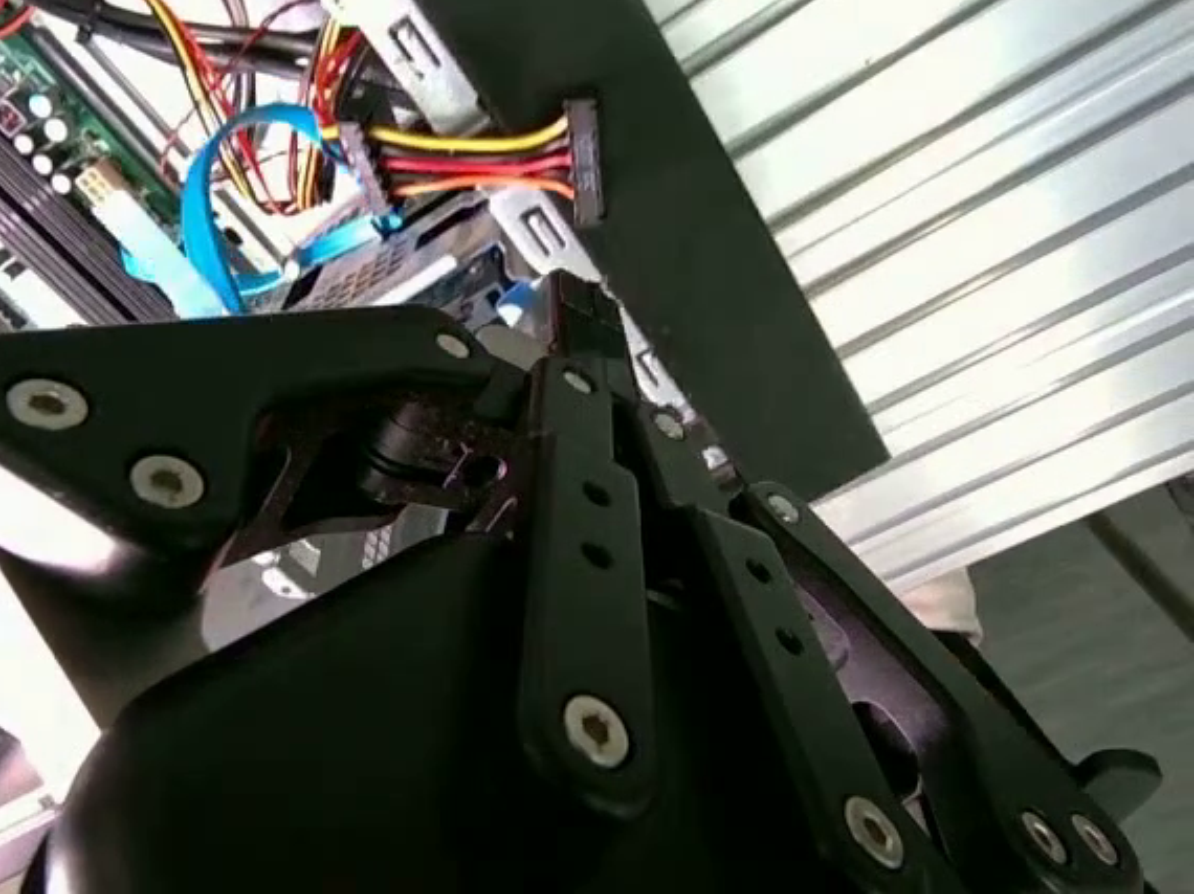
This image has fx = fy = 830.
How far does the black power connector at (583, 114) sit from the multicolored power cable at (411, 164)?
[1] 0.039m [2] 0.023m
[1] 0.039m
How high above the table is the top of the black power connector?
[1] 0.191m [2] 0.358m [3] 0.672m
[1] 0.191m
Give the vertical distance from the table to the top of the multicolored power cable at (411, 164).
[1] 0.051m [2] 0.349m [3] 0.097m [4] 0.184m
[4] 0.184m
